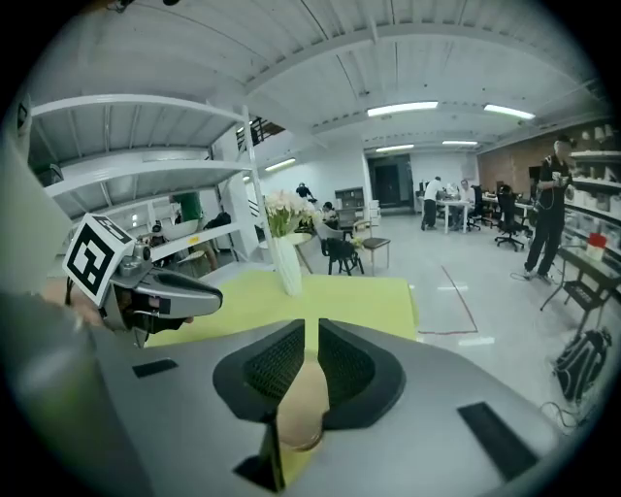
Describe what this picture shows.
A wide-angle view over a gripper's dark jaws shows a yellow-green table with a white vase of flowers, in a large bright workshop with metal shelves and several people in the background.
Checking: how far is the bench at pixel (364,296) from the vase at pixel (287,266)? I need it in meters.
about 0.26m
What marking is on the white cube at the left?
It has a black and white square marker pattern, like a printed tag.
